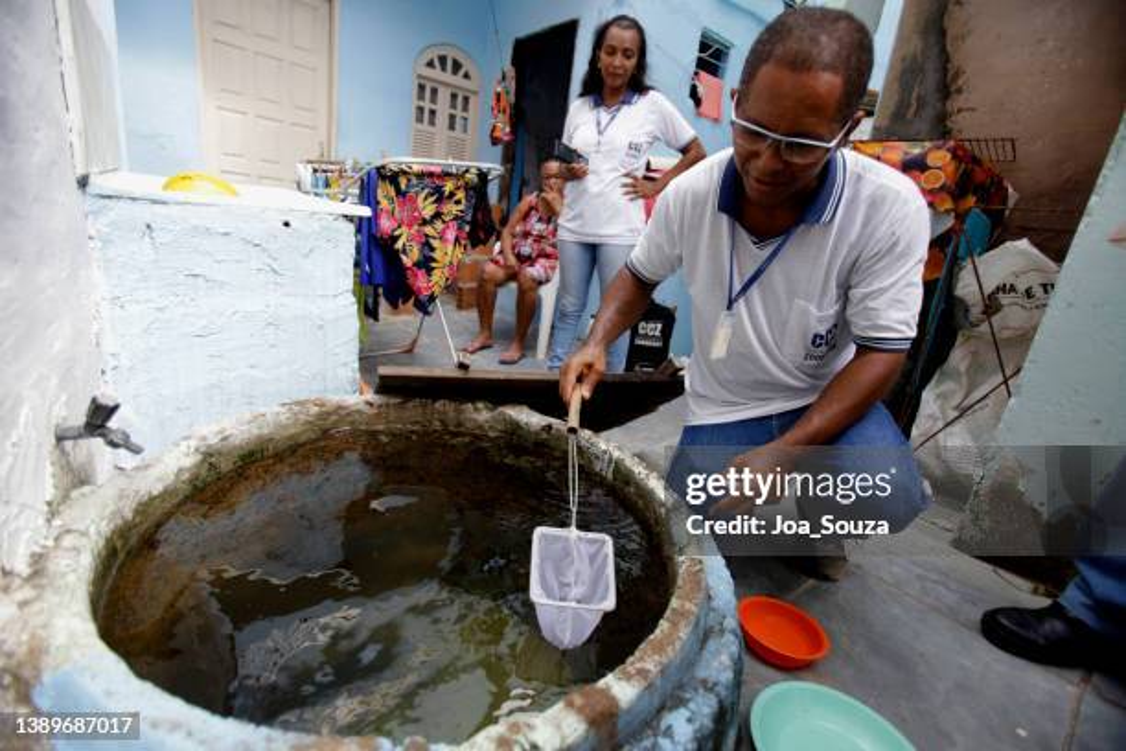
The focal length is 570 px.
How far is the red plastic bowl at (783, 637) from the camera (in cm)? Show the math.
Edge pixels: (737, 606), (829, 651)
Physical size ≈ 34.1 cm
Size in pixels = √((829 − 737)² + (651 − 606)²) = 102 px
Distance = focal length × physical size ÷ size in pixels = 570 × 34.1 ÷ 102 = 190.6 cm
